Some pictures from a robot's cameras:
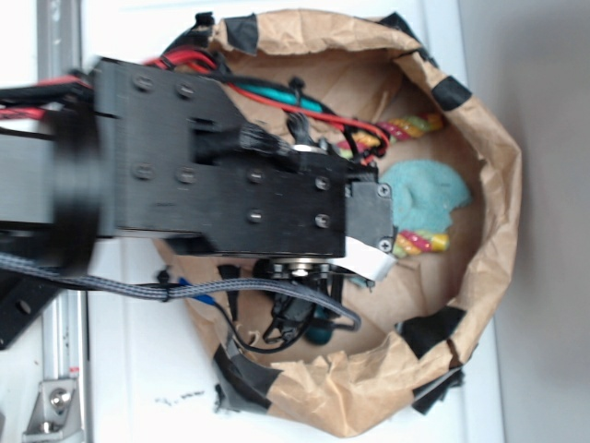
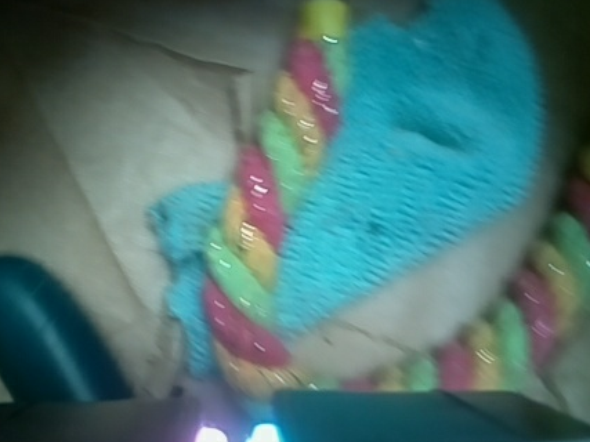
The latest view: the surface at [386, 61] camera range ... 13 cm
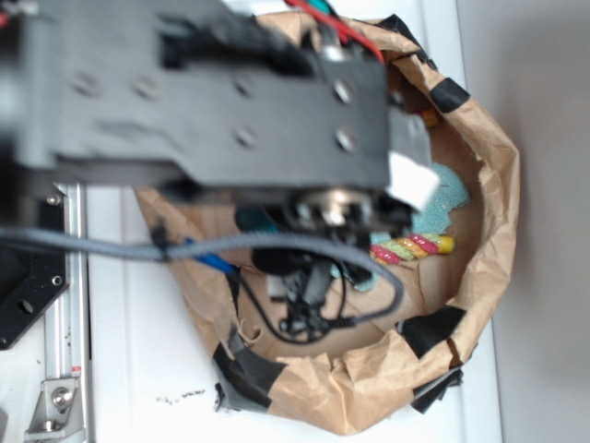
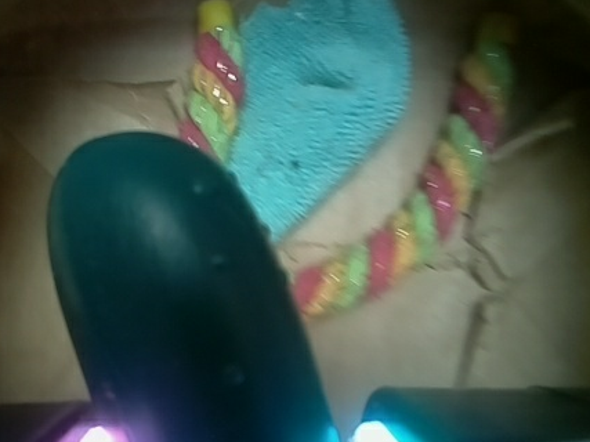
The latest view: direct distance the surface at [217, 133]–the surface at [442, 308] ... 10 cm
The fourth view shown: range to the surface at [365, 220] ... 17 cm
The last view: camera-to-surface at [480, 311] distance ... 18 cm
